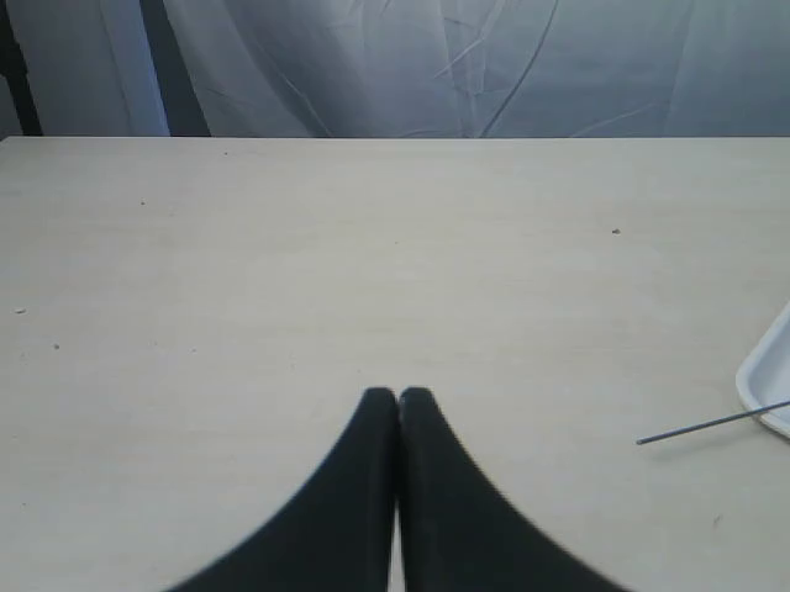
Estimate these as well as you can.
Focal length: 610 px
[request] Going 0.3 metres along the direction the fingers point: short of the metal skewer still? Answer yes or no.
[reply] No
[request] Would you say the metal skewer is left or right of the gripper? Reply in plain English.
[reply] Easy: right.
